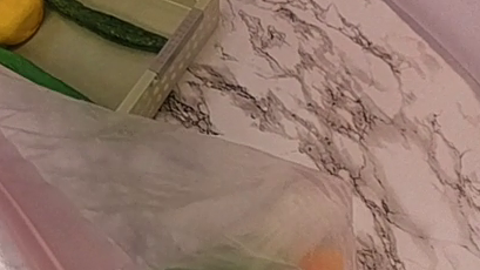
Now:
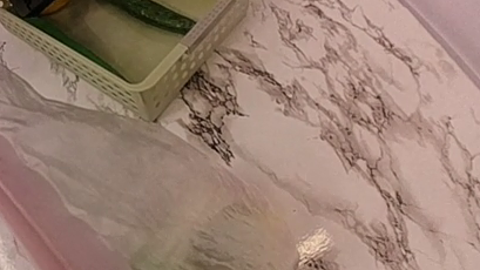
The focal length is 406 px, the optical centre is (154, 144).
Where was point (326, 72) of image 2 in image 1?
[302, 79]
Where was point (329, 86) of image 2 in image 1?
[305, 94]
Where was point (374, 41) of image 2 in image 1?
[351, 41]
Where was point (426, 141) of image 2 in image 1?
[411, 143]
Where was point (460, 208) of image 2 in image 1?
[451, 210]
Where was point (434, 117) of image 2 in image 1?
[419, 117]
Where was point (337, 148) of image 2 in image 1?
[317, 160]
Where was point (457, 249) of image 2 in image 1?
[449, 253]
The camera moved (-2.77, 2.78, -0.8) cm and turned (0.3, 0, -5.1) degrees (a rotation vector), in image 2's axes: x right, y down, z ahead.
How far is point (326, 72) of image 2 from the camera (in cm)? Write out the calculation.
In image 1: (302, 79)
Lens distortion: too large to triangulate
Estimated depth ~ 42.1 cm
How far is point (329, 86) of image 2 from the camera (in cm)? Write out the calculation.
In image 1: (305, 94)
Lens distortion: too large to triangulate
Estimated depth ~ 41.3 cm
